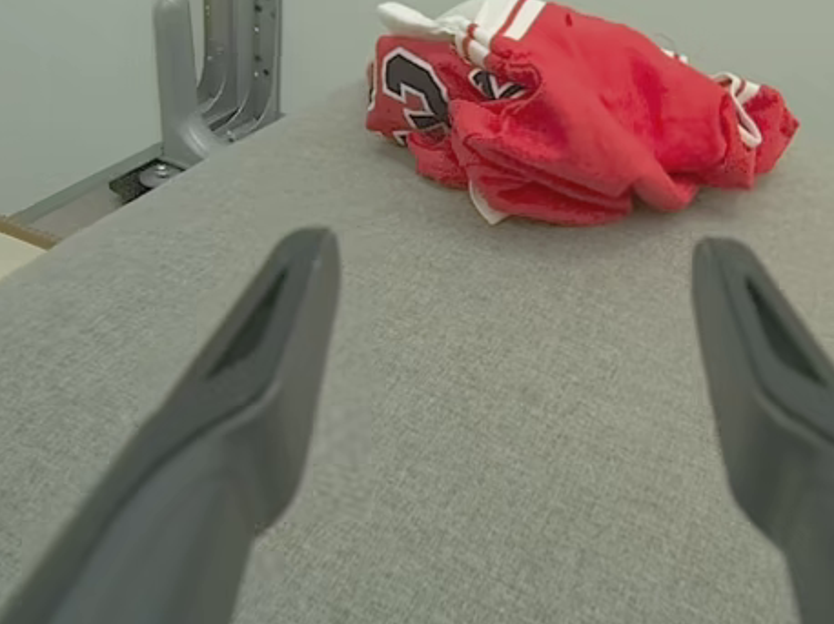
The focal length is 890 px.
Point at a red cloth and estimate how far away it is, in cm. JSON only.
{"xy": [549, 115], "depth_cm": 32.9}
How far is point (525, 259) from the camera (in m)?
0.353
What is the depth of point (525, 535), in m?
0.247
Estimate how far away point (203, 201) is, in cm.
36.5
